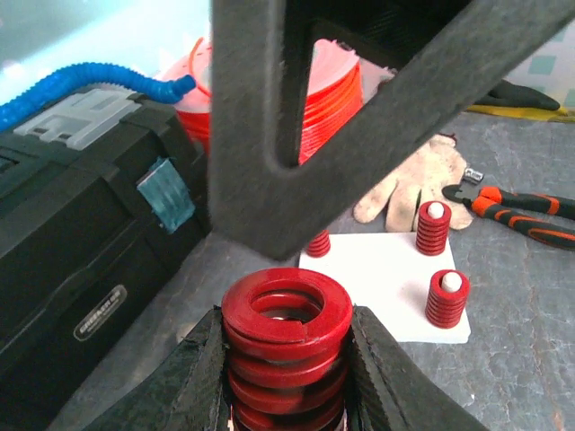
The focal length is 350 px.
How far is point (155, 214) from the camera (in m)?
0.380
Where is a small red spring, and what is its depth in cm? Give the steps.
Location: (450, 286)
Edge pixels: (429, 294), (464, 303)
Apparent span = √((464 - 429)² + (303 - 294)²) = 36 px
Physical span ≈ 2.9 cm
Depth = focal length · physical span / apparent span = 350 · 2.9 / 36 = 28.2 cm
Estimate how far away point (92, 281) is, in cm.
33.0
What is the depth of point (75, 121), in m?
0.373
